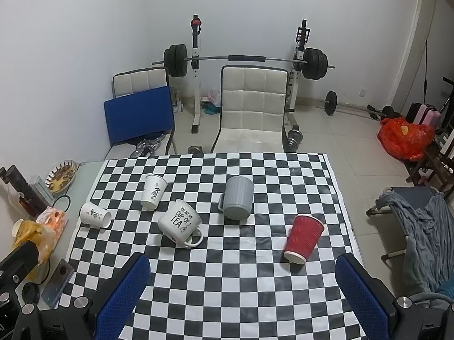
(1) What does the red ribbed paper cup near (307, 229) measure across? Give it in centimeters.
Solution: Around 7.6 centimetres
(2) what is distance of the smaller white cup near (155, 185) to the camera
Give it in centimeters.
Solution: Around 64.0 centimetres
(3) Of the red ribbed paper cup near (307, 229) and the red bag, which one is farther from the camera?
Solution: The red bag
